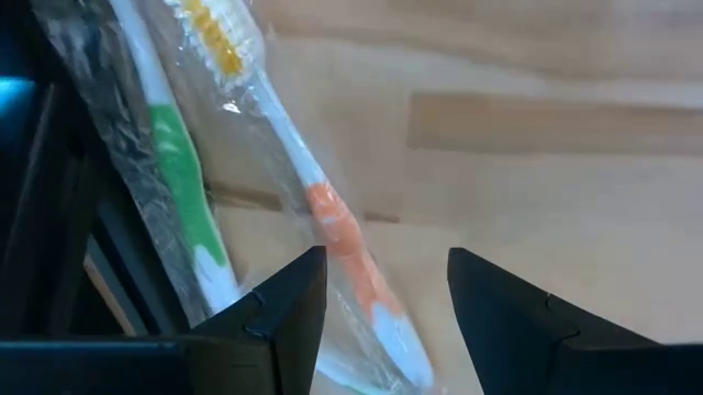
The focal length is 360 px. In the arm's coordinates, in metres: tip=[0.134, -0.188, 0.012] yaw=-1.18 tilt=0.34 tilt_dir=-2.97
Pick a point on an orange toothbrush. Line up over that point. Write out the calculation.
Orange toothbrush: at (331, 232)
Spot straight below the gripper: (386, 244)
Error right in the picture ≈ -0.018 m
Error up in the picture ≈ 0.005 m
Picture right, in the arm's axes = (cos(yaw), sin(yaw)) = (cos(-1.18), sin(-1.18)) = (0.381, -0.925)
Picture up, in the arm's axes = (-sin(yaw), cos(yaw)) = (0.925, 0.381)
Move = error right × picture right + error up × picture up = -0.018 × (0.381, -0.925) + 0.005 × (0.925, 0.381) = (-0.002, 0.019) m
Target = tip + move = (0.134, -0.188) + (-0.002, 0.019) = (0.132, -0.169) m
Length of the move = √((-0.002)² + 0.019²) = 0.019 m
Lined up before moving (within 0.02 m)? 0.019 < 0.02, so yes
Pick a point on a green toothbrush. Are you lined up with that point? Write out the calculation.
Green toothbrush: at (177, 165)
Spot straight below the gripper: (386, 244)
Error right in the picture ≈ -0.062 m
Error up in the picture ≈ 0.028 m
Picture right, in the arm's axes = (cos(yaw), sin(yaw)) = (cos(-1.18), sin(-1.18)) = (0.381, -0.925)
Picture up, in the arm's axes = (-sin(yaw), cos(yaw)) = (0.925, 0.381)
Move = error right × picture right + error up × picture up = -0.062 × (0.381, -0.925) + 0.028 × (0.925, 0.381) = (0.002, 0.068) m
Target = tip + move = (0.134, -0.188) + (0.002, 0.068) = (0.136, -0.120) m
Length of the move = √(0.002² + 0.068²) = 0.068 m
Lined up (within 0.02 m)? 0.068 ≥ 0.02, so no
